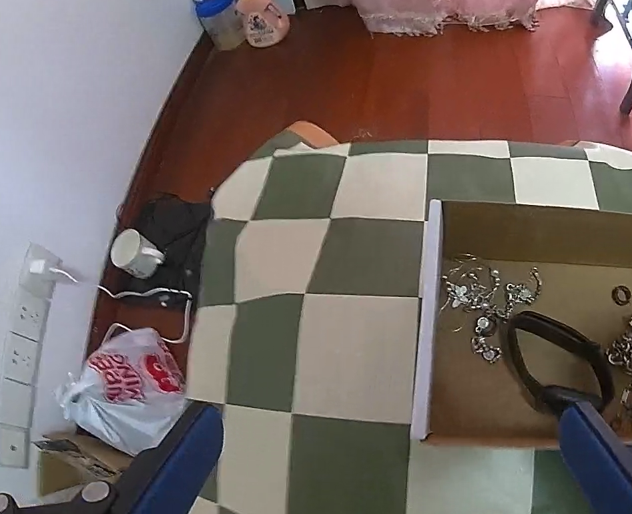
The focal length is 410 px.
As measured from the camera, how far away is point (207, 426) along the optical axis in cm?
10.2

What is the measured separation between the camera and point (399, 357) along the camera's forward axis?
0.797ft

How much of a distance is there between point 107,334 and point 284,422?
2.362 feet

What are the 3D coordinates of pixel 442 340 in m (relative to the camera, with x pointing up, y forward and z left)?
(-0.051, 0.239, -0.077)

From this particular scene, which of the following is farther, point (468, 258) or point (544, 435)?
point (468, 258)

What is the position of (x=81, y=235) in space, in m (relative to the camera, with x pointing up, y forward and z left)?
(0.057, 0.830, 0.544)

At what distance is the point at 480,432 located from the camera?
210mm

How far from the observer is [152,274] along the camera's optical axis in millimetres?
905

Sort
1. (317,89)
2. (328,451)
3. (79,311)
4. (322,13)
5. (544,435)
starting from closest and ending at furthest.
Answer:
(544,435) < (328,451) < (79,311) < (317,89) < (322,13)

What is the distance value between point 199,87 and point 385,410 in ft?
4.027

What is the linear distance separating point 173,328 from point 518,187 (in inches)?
29.83

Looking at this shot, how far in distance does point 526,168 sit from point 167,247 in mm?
807

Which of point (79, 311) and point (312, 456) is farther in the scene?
point (79, 311)

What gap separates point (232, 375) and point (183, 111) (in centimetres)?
107.3

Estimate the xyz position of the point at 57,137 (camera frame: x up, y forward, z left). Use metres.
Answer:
(0.262, 0.739, 0.574)

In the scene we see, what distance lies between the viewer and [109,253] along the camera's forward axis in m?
0.921

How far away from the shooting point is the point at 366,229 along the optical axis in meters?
0.315

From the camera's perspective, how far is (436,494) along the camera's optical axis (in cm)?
20.4

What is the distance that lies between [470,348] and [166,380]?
640 millimetres

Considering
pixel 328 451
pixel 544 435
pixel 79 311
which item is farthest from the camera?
pixel 79 311

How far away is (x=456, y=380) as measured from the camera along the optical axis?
0.226 m

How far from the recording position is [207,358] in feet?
1.074
